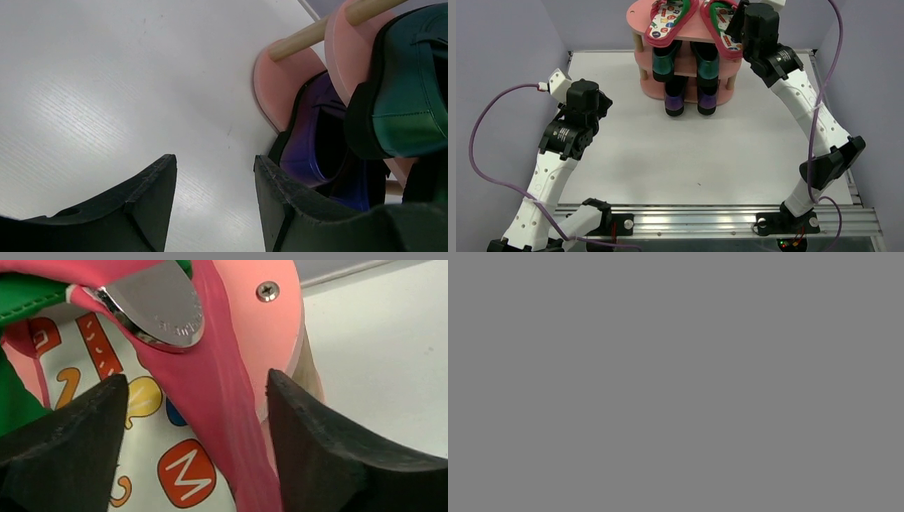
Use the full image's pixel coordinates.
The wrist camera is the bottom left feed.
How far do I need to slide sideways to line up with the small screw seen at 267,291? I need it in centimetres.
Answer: Probably 3.5 centimetres right.
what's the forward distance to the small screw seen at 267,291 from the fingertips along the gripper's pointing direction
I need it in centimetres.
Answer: I'd say 6.9 centimetres.
